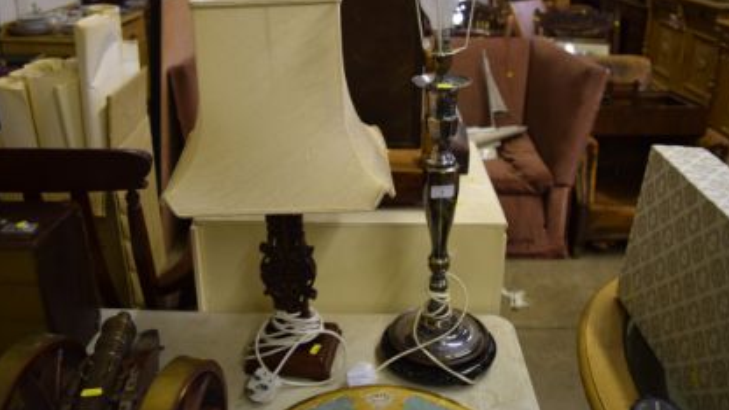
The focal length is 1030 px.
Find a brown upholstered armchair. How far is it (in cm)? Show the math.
Position in the image: (545, 139)
Edges: (524, 39), (545, 256)
Apparent size = √((545 - 524)² + (256 - 39)²) = 218 px
Physical size ≈ 69.8 cm
Distance = focal length × physical size / apparent size = 1030 × 69.8 / 218 = 329.8 cm
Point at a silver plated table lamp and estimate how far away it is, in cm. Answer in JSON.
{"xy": [437, 321], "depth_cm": 170.5}
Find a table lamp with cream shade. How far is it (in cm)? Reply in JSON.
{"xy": [277, 146], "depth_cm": 147.7}
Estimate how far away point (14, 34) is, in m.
3.78
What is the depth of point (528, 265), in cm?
327.7
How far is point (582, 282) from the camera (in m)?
3.16
